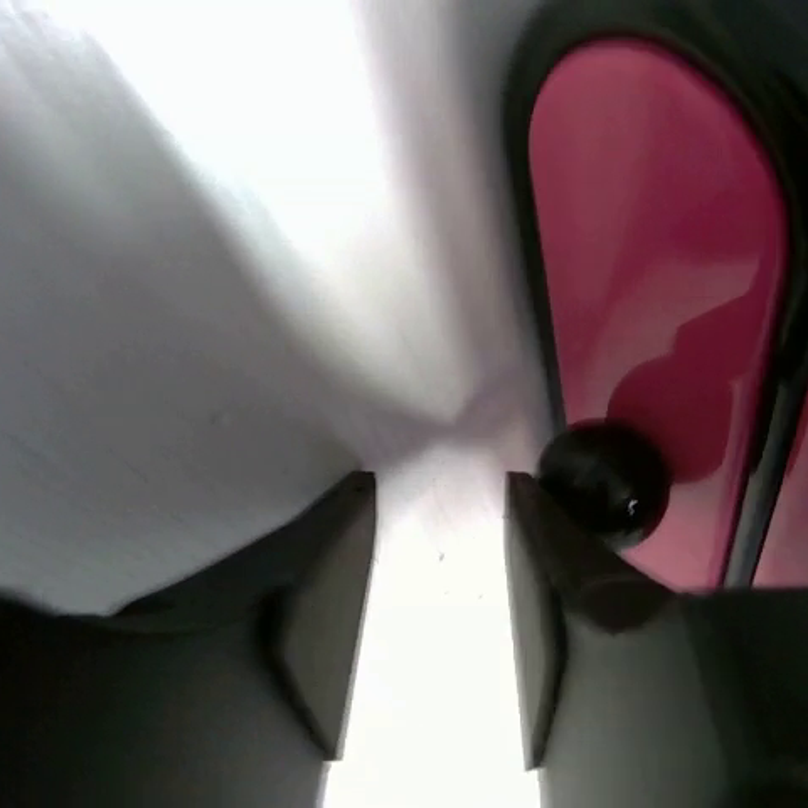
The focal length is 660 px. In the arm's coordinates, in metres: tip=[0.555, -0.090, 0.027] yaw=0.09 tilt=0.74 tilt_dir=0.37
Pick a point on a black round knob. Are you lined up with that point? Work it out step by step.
Black round knob: at (605, 478)
Going straight down, the gripper lands at: (405, 457)
Offset right in the picture ≈ 0.014 m
Offset up in the picture ≈ 0.019 m, after correcting for the viewing angle (in raw pixels, the point is below the landing spot)
Picture right, in the arm's axes = (cos(yaw), sin(yaw)) = (cos(0.09), sin(0.09)) = (0.996, 0.090)
Picture up, in the arm's axes = (-sin(yaw), cos(yaw)) = (-0.090, 0.996)
Move = offset right · picture right + offset up · picture up = 0.014 · (0.996, 0.090) + 0.019 · (-0.090, 0.996) = (0.012, 0.020) m
Target = tip + move = (0.555, -0.090) + (0.012, 0.020) = (0.567, -0.070) m
Length of the move = √(0.012² + 0.020²) = 0.023 m
Lined up (within 0.02 m)? 0.023 ≥ 0.02, so no
